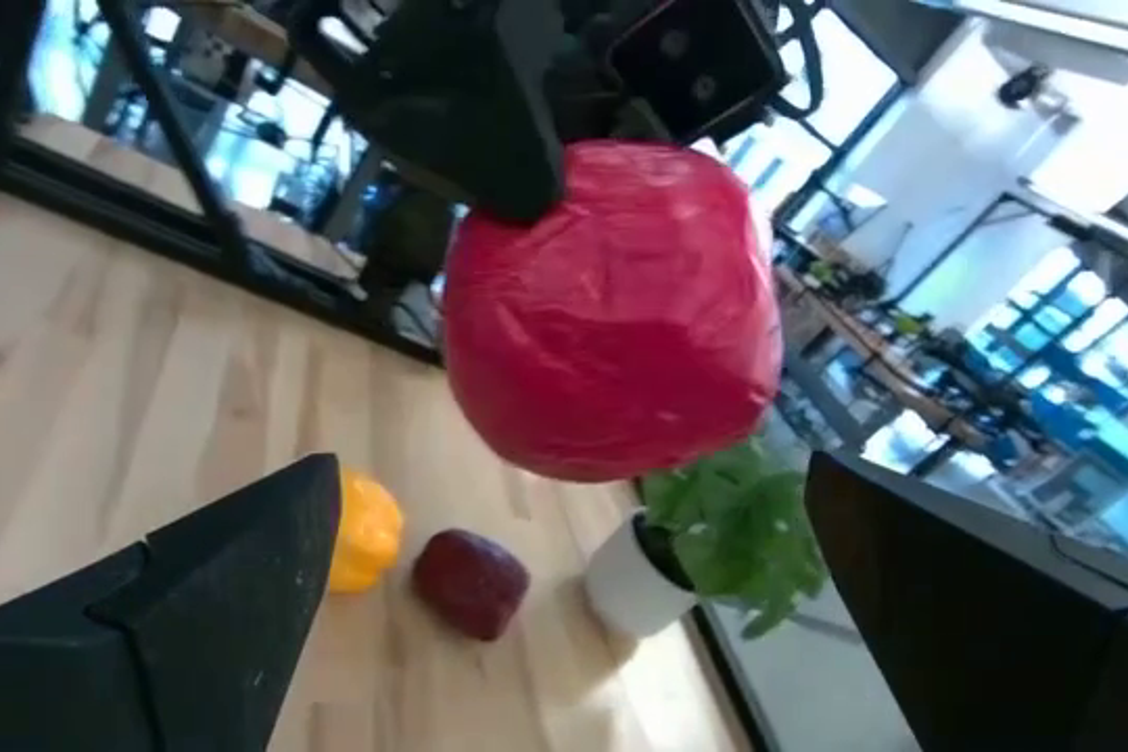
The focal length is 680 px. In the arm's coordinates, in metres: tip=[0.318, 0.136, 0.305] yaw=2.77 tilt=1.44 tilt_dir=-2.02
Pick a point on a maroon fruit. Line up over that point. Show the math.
Maroon fruit: pixel (468, 579)
Where the gripper would land: below the image
Offset right in the image ≈ 0.102 m
Offset up in the image ≈ 0.261 m
Image right, in the arm's axes = (cos(yaw), sin(yaw)) = (cos(2.77), sin(2.77)) = (-0.932, 0.363)
Image up, in the arm's axes = (-sin(yaw), cos(yaw)) = (-0.363, -0.932)
Move = offset right × image right + offset up × image up = 0.102 × (-0.932, 0.363) + 0.261 × (-0.363, -0.932) = (-0.190, -0.206) m
New position = tip + move = (0.318, 0.136) + (-0.190, -0.206) = (0.128, -0.070) m
Distance to move = √((-0.190)² + (-0.206)²) = 0.280 m
Lined up before moving (within 0.02 m)? 0.280 ≥ 0.02, so no
